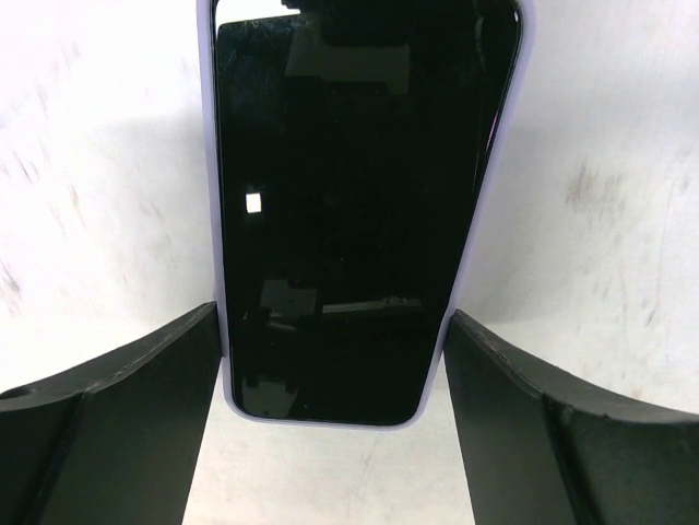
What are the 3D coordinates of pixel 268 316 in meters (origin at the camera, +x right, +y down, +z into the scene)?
(-0.025, 0.016, 0.138)

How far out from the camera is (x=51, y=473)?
6.4cm

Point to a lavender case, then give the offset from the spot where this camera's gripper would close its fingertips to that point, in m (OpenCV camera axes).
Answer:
(329, 418), offset (-0.002, 0.039, 0.011)

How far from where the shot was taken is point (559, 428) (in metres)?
0.066

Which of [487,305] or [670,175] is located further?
[487,305]

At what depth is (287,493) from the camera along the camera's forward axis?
8.41 inches

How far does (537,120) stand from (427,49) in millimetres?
38

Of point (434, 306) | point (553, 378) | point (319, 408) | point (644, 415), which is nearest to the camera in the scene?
point (644, 415)

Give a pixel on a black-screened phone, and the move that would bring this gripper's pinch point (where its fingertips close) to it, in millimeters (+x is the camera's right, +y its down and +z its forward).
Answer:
(350, 165), offset (6, -44, -36)

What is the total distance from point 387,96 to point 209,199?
5.6 cm

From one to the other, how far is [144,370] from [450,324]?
8.9 cm

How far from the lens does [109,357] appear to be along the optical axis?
3.79 inches

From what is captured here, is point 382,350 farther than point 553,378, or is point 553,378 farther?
point 382,350

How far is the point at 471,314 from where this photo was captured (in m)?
0.149

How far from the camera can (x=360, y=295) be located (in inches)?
5.24

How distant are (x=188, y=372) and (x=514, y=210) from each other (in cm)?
10.4

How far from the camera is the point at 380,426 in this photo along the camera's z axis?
163 mm

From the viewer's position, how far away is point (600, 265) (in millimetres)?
137

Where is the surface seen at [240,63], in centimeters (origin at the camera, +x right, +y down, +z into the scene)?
(-2.5, -4.8, 10.1)
